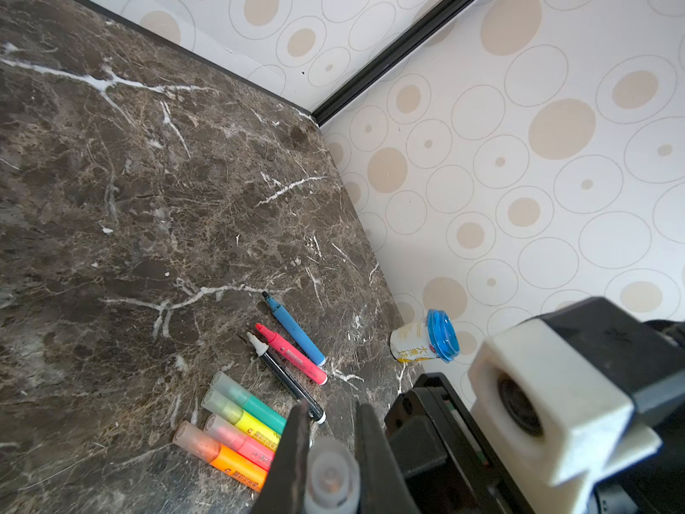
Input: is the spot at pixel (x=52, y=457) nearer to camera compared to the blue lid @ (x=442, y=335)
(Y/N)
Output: Y
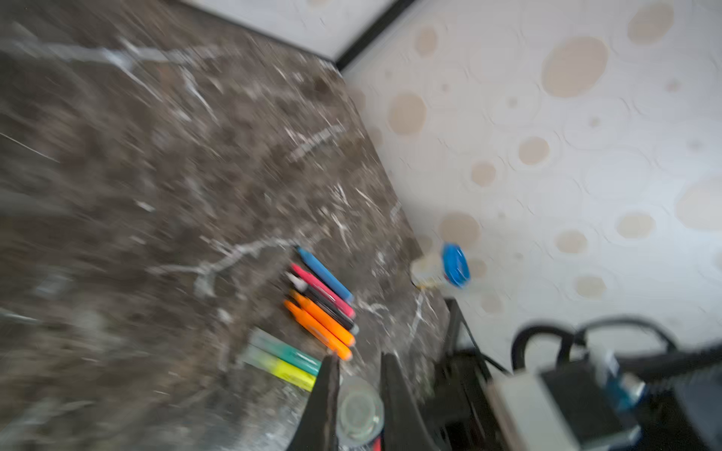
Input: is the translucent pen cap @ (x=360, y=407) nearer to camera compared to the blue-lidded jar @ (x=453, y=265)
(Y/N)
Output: Y
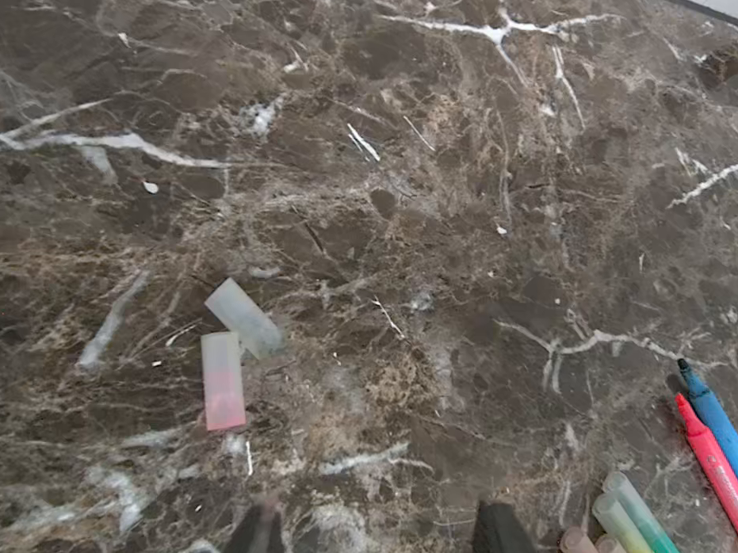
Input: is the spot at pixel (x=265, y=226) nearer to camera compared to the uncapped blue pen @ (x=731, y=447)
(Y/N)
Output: Y
